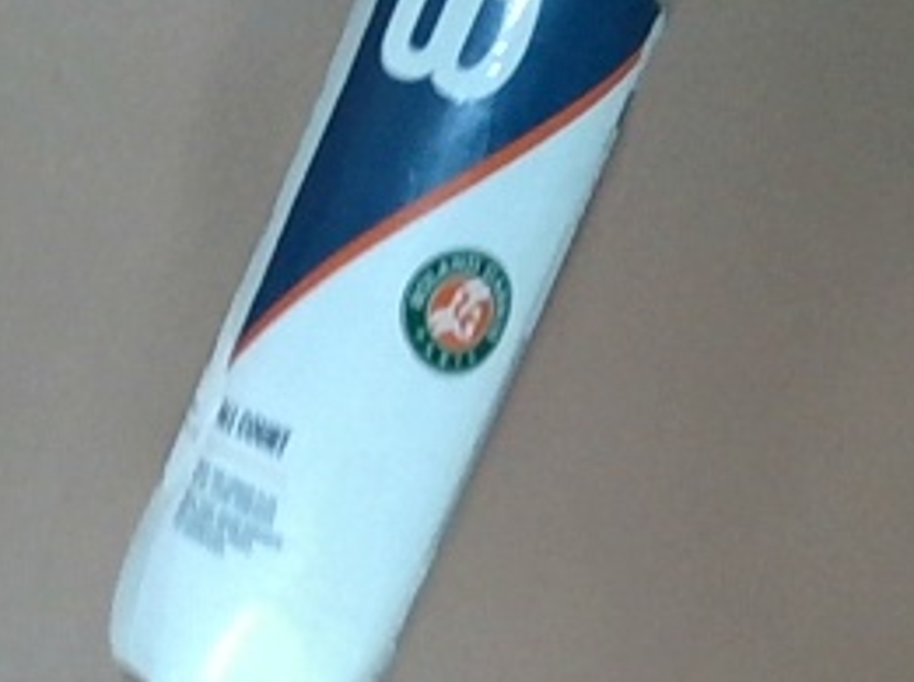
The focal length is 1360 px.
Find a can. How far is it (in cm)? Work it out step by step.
Pixel: (506, 22)
Endpoints: (252, 259), (514, 367)
Apparent size = sqrt((514 - 252)^2 + (367 - 259)^2) = 283 px
True size: about 7.1 cm
Depth = focal length * true size / apparent size = 1360 * 7.1 / 283 = 34.1 cm
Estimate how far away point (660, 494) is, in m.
0.42
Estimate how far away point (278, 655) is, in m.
0.34
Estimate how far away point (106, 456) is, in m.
0.39
